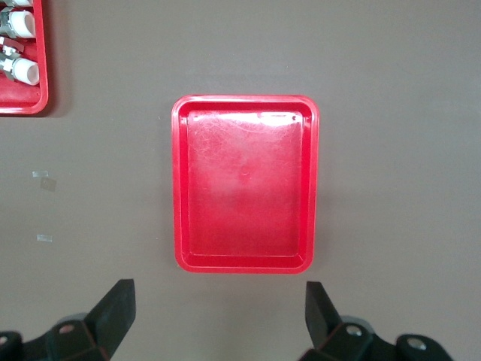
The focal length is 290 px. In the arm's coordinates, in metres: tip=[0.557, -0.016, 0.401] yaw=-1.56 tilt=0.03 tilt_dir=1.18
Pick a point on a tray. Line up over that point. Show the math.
Tray: pixel (244, 184)
Where the gripper would land: (240, 190)
Gap right in the picture ≈ 0.008 m
Gap up in the picture ≈ 0.013 m
Picture right, in the arm's axes = (cos(yaw), sin(yaw)) = (cos(-1.56), sin(-1.56)) = (0.011, -1.000)
Picture up, in the arm's axes = (-sin(yaw), cos(yaw)) = (1.000, 0.011)
Move = gap right * picture right + gap up * picture up = 0.008 * (0.011, -1.000) + 0.013 * (1.000, 0.011) = (0.013, -0.008) m
Goal = tip + move = (0.557, -0.016) + (0.013, -0.008) = (0.570, -0.024) m
Distance to move = sqrt(0.013^2 + (-0.008)^2) = 0.015 m
Lined up to begin with (within 0.02 m)? 0.015 < 0.02, so yes
